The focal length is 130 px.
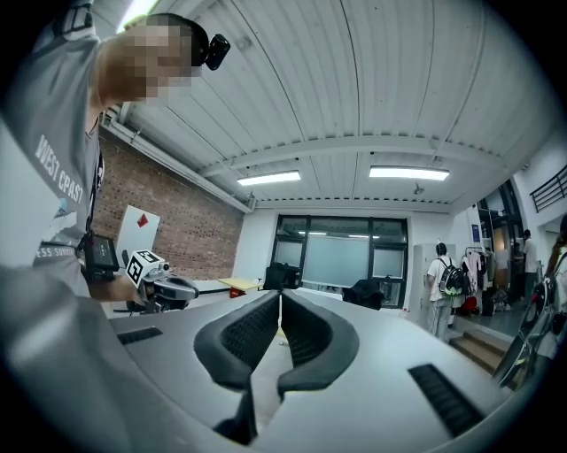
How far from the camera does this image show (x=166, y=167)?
2136 mm

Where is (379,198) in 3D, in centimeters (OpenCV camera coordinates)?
(238.6, -61.7, 285.1)

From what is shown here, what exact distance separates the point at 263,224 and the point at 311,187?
1.866m

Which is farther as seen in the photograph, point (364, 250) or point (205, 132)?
point (364, 250)

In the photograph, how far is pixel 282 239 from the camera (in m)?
4.090

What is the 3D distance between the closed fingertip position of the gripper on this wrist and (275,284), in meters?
3.392

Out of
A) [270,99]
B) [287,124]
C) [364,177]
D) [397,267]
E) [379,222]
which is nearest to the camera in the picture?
[270,99]

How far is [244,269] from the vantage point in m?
3.905

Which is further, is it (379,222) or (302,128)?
(379,222)

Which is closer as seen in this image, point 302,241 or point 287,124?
point 287,124

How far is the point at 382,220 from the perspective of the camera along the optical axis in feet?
10.238

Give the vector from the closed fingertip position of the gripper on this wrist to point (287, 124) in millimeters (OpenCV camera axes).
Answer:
(76, -1355, 1417)

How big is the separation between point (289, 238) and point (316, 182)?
6.125 feet

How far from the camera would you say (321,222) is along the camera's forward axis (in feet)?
12.522

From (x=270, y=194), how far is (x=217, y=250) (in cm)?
217.6

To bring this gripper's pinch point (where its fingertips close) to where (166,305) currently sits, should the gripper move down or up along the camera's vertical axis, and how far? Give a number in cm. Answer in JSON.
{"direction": "down", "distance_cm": 15.4}

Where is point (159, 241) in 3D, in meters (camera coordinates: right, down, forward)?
(-2.469, 0.367, 2.128)

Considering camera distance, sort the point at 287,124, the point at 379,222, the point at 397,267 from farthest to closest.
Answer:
1. the point at 379,222
2. the point at 397,267
3. the point at 287,124

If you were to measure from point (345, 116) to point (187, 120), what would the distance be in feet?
7.151

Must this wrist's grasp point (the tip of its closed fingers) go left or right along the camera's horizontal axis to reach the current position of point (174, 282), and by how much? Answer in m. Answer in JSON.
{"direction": "left", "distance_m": 0.269}

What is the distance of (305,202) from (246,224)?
6.617ft

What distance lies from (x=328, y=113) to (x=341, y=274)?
133.29 inches

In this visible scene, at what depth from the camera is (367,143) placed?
1391mm

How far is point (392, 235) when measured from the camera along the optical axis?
291.9cm

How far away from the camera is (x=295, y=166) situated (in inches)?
94.11

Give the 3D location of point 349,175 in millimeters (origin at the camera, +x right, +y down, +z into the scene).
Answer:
(1283, -920, 2331)

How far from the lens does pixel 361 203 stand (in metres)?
3.048
